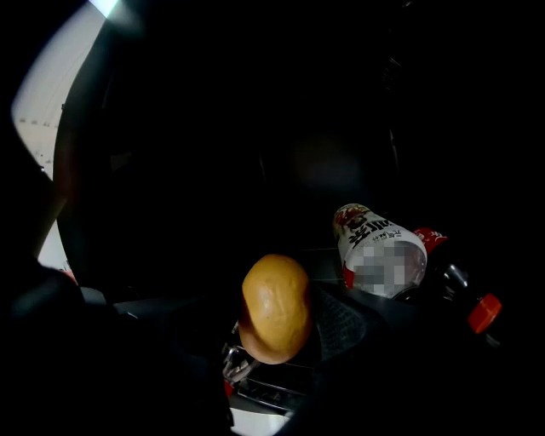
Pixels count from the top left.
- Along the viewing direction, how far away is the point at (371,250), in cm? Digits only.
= 9.4
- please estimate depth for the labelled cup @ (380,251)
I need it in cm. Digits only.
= 9.0
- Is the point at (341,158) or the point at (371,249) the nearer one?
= point at (371,249)
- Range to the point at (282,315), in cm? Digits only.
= 7.2
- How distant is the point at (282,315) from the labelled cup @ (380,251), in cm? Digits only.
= 9.3
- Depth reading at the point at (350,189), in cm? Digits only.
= 24.5
